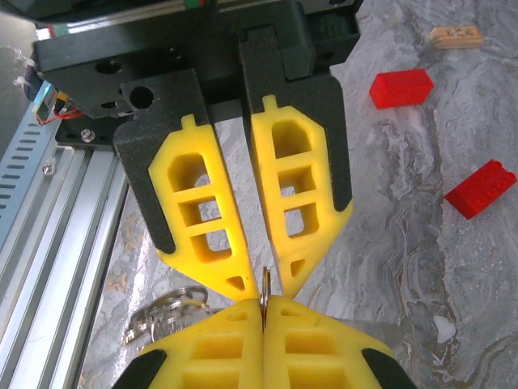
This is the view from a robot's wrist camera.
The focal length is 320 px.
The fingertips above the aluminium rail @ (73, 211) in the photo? no
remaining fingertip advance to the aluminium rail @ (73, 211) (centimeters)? 19.6 cm
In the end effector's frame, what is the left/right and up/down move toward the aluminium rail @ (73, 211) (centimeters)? left: 17.9 cm / down: 7.0 cm
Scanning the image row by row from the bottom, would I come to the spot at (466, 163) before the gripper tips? no
